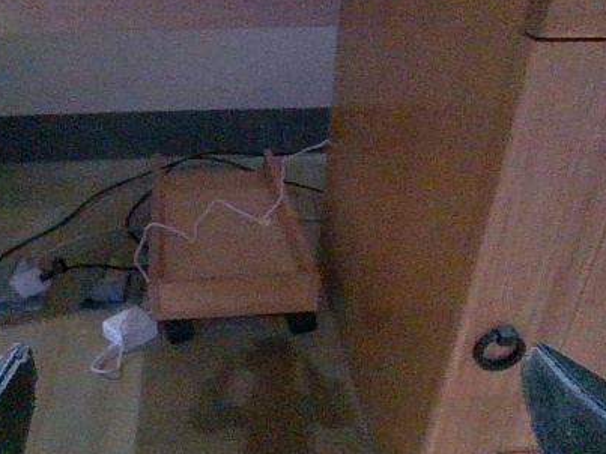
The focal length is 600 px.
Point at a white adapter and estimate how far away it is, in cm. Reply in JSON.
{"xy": [130, 329], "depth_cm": 89.8}
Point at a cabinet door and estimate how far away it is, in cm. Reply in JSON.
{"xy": [585, 242], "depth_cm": 42.3}
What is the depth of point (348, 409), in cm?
79.3
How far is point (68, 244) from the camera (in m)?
1.145
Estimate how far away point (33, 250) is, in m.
1.126
